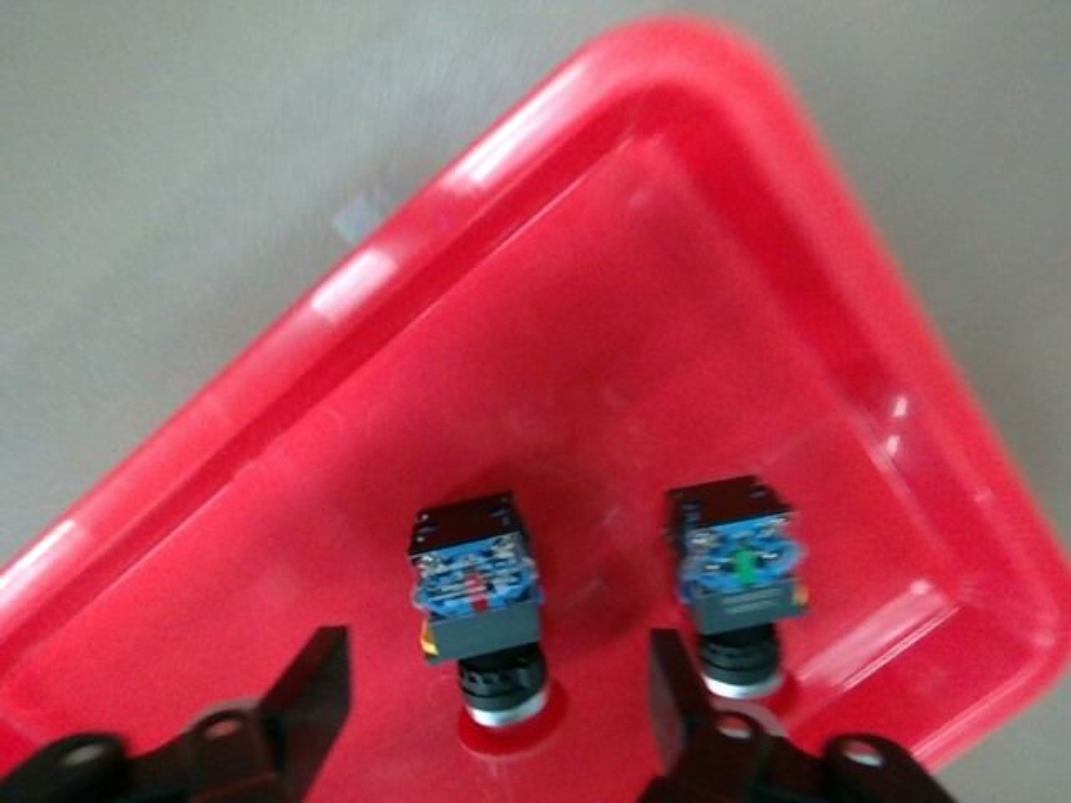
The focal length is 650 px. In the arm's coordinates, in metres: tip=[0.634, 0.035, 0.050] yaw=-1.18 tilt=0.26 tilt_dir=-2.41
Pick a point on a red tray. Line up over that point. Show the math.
Red tray: pixel (641, 296)
Where the gripper would land: (497, 594)
Error right in the image ≈ 0.048 m
Error up in the image ≈ 0.080 m
Image right, in the arm's axes = (cos(yaw), sin(yaw)) = (cos(-1.18), sin(-1.18)) = (0.381, -0.925)
Image up, in the arm's axes = (-sin(yaw), cos(yaw)) = (0.925, 0.381)
Move = error right * image right + error up * image up = 0.048 * (0.381, -0.925) + 0.080 * (0.925, 0.381) = (0.092, -0.014) m
Target = tip + move = (0.634, 0.035) + (0.092, -0.014) = (0.726, 0.021) m
Distance to move = sqrt(0.092^2 + (-0.014)^2) = 0.093 m
Lined up to begin with (within 0.02 m)? 0.093 >= 0.02, so no
